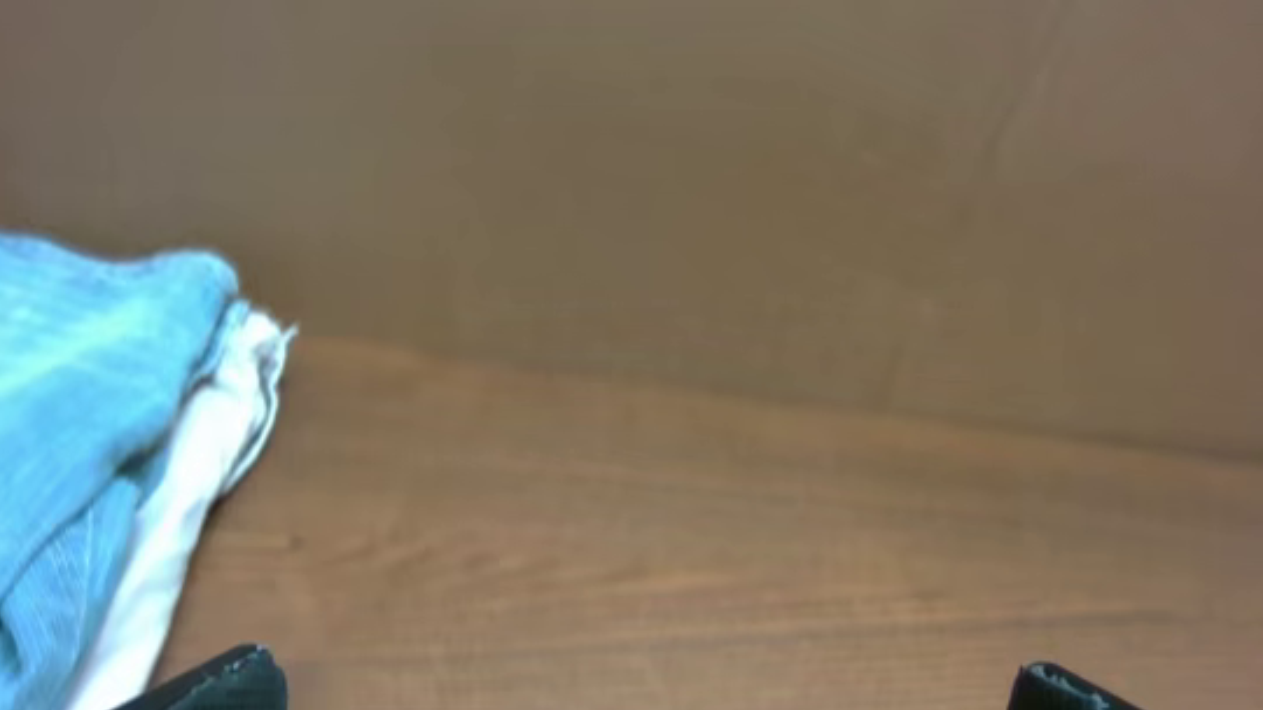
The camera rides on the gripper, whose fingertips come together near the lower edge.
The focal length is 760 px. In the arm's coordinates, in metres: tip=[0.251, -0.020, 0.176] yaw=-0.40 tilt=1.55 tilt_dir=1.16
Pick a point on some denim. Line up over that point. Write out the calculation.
Denim: pixel (59, 339)
Going straight down, the gripper lands: below the picture
Offset right in the picture ≈ -0.265 m
Offset up in the picture ≈ 0.271 m
Picture right, in the arm's axes = (cos(yaw), sin(yaw)) = (cos(-0.40), sin(-0.40)) = (0.921, -0.389)
Picture up, in the arm's axes = (-sin(yaw), cos(yaw)) = (0.389, 0.921)
Move = offset right × picture right + offset up × picture up = -0.265 × (0.921, -0.389) + 0.271 × (0.389, 0.921) = (-0.139, 0.353) m
Goal = tip + move = (0.251, -0.020) + (-0.139, 0.353) = (0.112, 0.333) m
Length of the move = √((-0.139)² + 0.353²) = 0.379 m
Lined up before the move (within 0.02 m)? 0.379 ≥ 0.02, so no
